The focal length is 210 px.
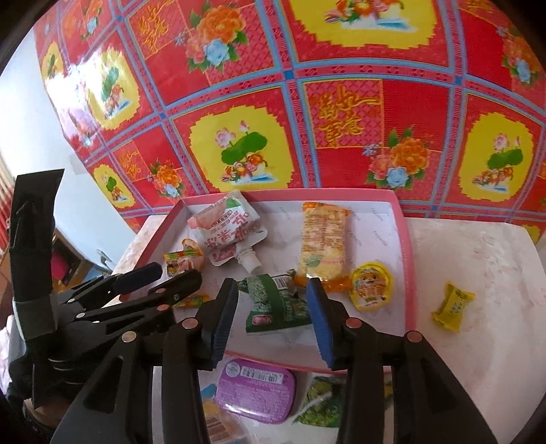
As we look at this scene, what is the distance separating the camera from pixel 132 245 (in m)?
0.288

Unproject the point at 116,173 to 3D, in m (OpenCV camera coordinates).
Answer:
(-0.268, -0.094, 0.274)

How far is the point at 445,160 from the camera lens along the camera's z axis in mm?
142

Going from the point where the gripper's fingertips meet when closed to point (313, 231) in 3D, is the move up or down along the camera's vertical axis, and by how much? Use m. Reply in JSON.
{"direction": "up", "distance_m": 0.034}

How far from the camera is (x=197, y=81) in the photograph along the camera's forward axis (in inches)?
5.97

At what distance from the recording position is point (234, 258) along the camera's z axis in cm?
21.5

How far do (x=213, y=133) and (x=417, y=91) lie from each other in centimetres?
19.7

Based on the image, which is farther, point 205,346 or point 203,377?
point 203,377

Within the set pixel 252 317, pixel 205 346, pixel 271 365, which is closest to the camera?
pixel 205 346

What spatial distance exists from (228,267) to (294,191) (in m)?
0.107

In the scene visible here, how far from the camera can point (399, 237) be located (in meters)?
0.165

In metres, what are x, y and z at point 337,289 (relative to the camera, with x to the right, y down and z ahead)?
(0.050, 0.047, 0.155)

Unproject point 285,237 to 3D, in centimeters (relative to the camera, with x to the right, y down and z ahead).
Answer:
(1.3, 0.9, 22.1)

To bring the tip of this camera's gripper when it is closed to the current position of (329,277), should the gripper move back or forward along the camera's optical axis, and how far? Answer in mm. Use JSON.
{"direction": "forward", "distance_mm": 27}

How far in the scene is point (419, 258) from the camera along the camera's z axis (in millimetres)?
166

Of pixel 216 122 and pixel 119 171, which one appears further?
pixel 119 171

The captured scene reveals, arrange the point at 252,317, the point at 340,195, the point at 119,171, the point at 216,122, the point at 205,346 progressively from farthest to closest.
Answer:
the point at 119,171 > the point at 340,195 > the point at 216,122 > the point at 252,317 > the point at 205,346

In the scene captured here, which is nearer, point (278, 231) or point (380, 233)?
point (380, 233)

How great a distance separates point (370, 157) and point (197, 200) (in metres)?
0.220

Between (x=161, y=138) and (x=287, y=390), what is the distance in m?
0.280

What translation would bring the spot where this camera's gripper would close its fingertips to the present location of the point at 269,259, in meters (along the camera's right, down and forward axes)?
(-0.005, -0.007, 0.077)

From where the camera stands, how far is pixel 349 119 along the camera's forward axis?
152mm

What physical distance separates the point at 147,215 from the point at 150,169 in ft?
0.428

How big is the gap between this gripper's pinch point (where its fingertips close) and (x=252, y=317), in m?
0.030

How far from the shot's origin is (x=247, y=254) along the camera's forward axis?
0.655 ft

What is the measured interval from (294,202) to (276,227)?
0.035 meters

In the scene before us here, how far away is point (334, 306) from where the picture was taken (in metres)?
0.087
